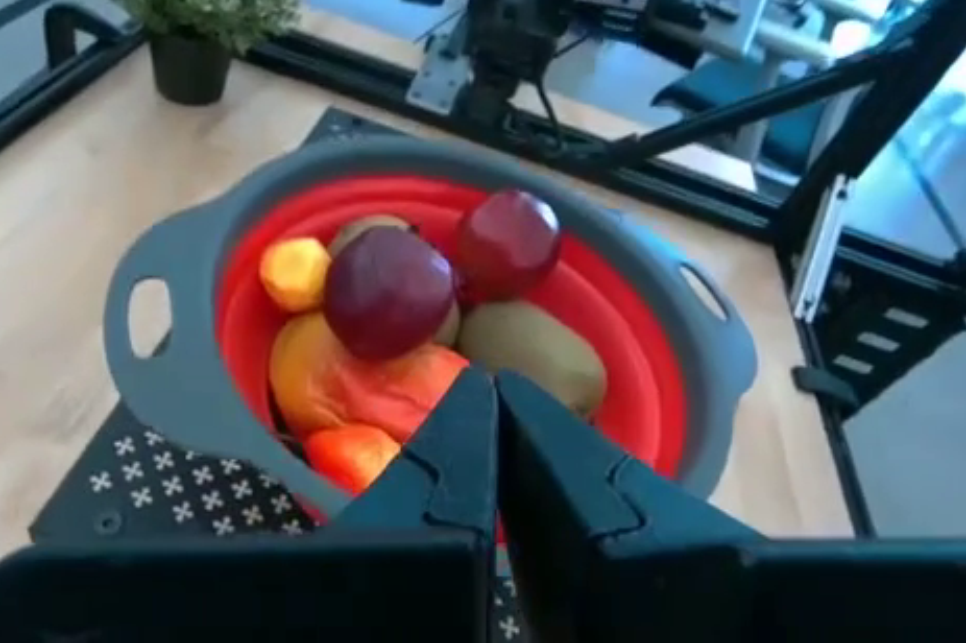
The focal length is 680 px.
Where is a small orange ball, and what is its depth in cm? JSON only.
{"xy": [293, 272], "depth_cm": 25.3}
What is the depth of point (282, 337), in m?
0.26
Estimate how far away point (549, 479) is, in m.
0.07
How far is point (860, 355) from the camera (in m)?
0.80
